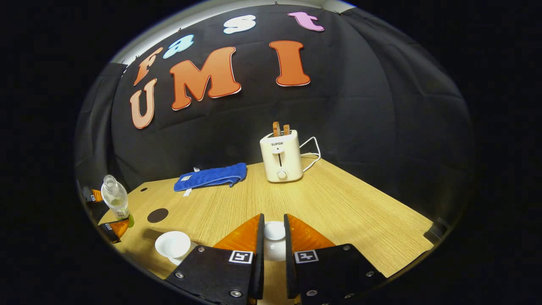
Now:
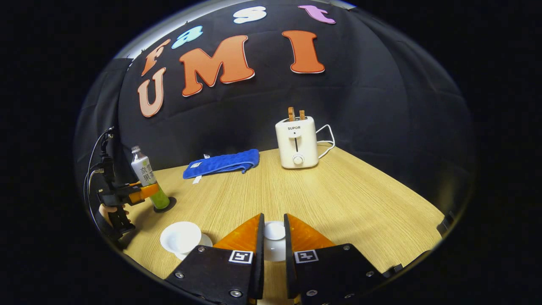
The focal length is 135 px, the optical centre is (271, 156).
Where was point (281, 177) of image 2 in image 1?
[266, 190]
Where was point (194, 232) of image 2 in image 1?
[185, 241]
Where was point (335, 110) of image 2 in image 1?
[321, 122]
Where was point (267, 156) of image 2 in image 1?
[254, 169]
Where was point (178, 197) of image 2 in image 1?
[170, 208]
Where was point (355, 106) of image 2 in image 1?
[340, 117]
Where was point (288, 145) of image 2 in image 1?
[272, 160]
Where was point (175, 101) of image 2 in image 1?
[166, 113]
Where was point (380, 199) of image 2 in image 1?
[361, 210]
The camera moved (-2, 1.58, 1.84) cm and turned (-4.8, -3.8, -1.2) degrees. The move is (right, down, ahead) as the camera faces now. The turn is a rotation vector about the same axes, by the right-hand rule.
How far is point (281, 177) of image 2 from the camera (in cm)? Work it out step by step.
Match in image 1: (266, 190)
Lens distortion: too large to triangulate
Depth: about 39.5 cm
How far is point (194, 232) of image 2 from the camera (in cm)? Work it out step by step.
Match in image 1: (185, 241)
Lens distortion: too large to triangulate
Depth: about 14.2 cm
